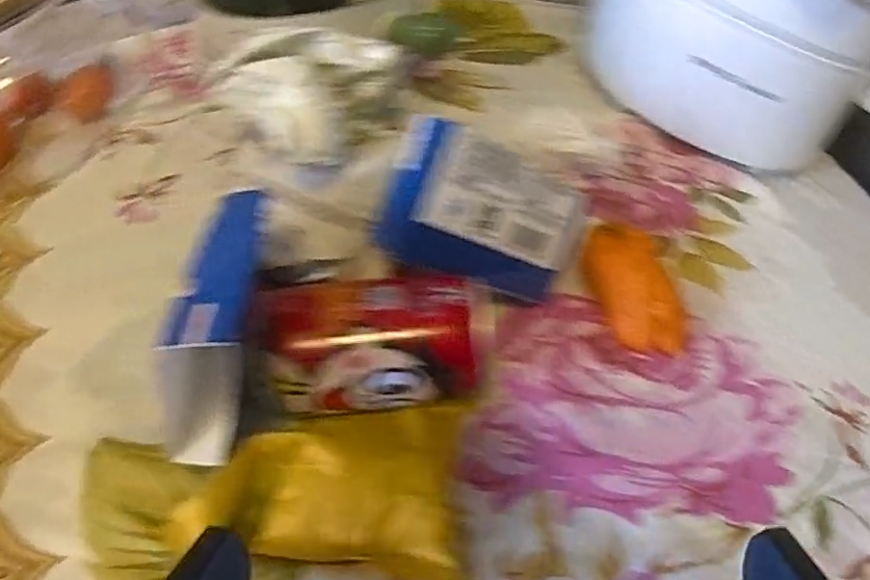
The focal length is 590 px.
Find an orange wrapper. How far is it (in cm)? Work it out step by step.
Location: (631, 286)
Opposite edges: (601, 223), (664, 355)
Size in the image = √((664 − 601)² + (355 − 223)²) = 146 px
Actual size ≈ 7.3 cm
Distance = focal length × actual size / size in the image = 590 × 7.3 / 146 = 29.5 cm
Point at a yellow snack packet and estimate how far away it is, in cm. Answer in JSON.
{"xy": [348, 492], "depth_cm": 21.1}
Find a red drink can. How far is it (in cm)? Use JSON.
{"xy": [372, 338], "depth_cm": 20.6}
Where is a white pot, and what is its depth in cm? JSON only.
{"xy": [733, 42], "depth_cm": 30.7}
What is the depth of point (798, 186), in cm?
40.4
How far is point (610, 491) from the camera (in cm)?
24.2
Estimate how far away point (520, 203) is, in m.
0.242
